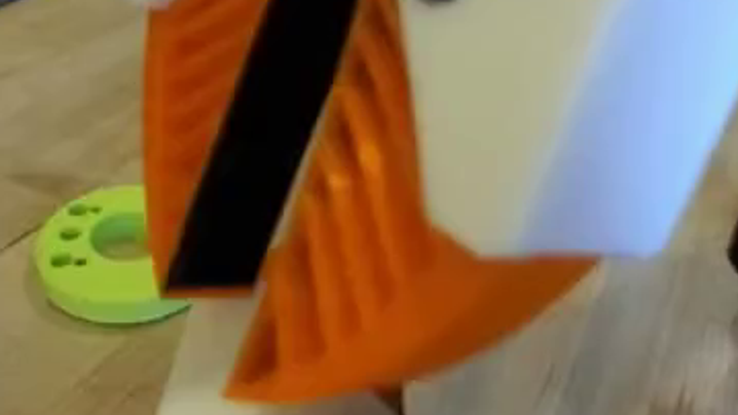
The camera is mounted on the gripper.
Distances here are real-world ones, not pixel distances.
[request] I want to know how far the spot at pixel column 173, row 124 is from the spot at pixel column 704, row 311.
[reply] About 36.2 centimetres
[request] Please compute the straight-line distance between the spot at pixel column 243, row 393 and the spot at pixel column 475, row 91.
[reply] About 5.2 centimetres
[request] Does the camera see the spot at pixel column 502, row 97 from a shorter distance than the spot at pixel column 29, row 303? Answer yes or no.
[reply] Yes
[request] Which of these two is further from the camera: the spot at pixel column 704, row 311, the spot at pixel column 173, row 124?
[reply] The spot at pixel column 704, row 311
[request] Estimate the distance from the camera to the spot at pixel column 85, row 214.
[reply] About 39.5 centimetres
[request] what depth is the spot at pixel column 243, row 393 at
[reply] About 10.5 centimetres
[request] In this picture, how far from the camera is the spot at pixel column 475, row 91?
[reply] About 8.8 centimetres
